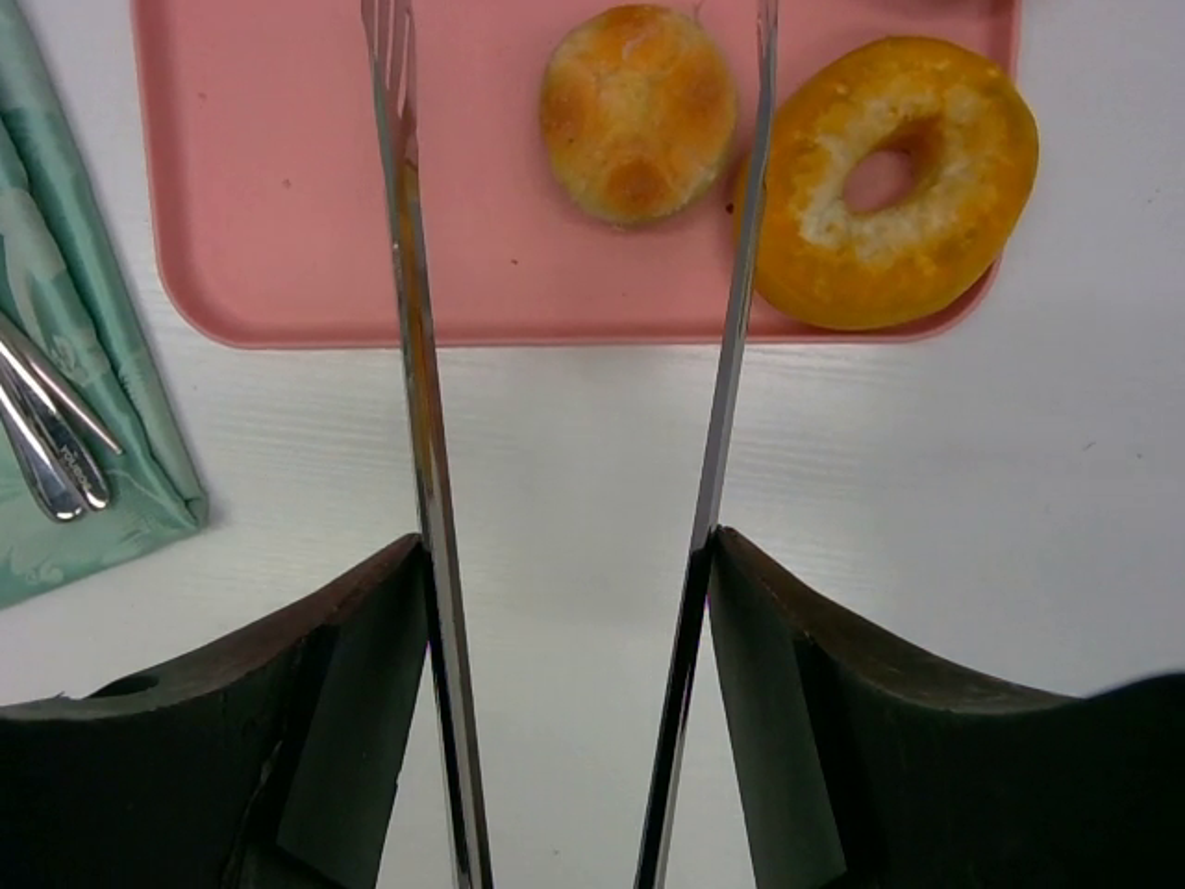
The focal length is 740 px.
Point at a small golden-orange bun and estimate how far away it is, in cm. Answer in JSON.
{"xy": [639, 91], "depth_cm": 22.6}
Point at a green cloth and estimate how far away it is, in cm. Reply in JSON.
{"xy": [63, 291], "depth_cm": 26.8}
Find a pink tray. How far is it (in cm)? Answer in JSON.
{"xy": [265, 175], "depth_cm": 27.1}
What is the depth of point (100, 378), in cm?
27.4
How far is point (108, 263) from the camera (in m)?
0.28
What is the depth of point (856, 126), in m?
0.23
